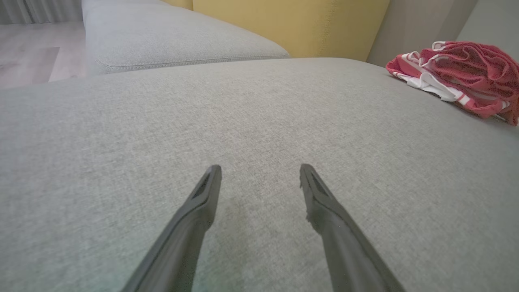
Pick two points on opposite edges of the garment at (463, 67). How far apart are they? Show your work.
Physical size ~ 8.5 cm
Opposite edges: (449, 101), (474, 43)
Apparent size = sqrt((474 - 449)**2 + (101 - 43)**2) = 63 px
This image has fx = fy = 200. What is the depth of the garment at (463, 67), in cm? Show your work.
Distance = focal length * physical size / apparent size = 200 * 8.5 / 63 = 27.0 cm
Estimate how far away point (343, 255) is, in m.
0.061
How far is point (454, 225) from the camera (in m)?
0.127
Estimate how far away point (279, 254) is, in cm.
9.4
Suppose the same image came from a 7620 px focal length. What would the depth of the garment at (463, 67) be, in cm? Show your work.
Distance = focal length * physical size / apparent size = 7620 * 8.5 / 63 = 1028.1 cm
